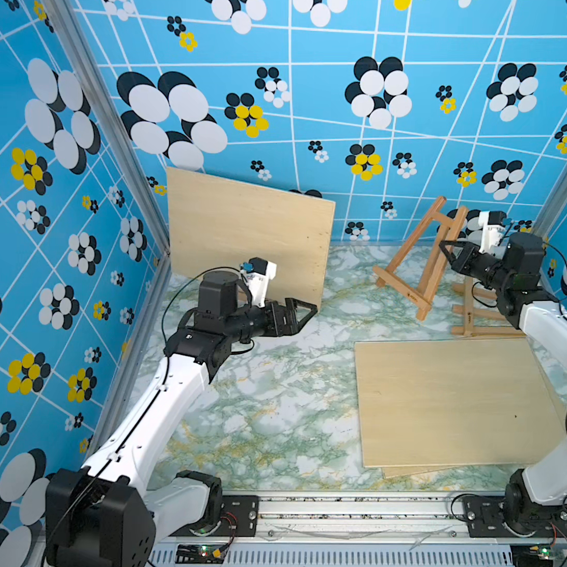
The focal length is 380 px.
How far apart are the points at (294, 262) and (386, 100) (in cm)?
45.1
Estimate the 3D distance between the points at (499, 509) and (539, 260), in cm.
49.6
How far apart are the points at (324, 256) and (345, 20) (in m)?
0.505
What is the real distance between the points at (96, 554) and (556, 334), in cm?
65.1
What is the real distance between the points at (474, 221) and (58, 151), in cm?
86.5
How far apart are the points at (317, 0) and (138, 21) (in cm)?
37.4
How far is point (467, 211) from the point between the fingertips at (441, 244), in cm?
8.9
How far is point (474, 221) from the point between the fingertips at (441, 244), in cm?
9.7
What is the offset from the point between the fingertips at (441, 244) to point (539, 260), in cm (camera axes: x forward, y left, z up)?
-20.0, -11.3, -4.6
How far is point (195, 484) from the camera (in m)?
0.642
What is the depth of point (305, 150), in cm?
102.9
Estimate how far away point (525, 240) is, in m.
0.699
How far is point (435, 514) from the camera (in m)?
0.768
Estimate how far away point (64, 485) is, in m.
0.398
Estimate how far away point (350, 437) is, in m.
0.854
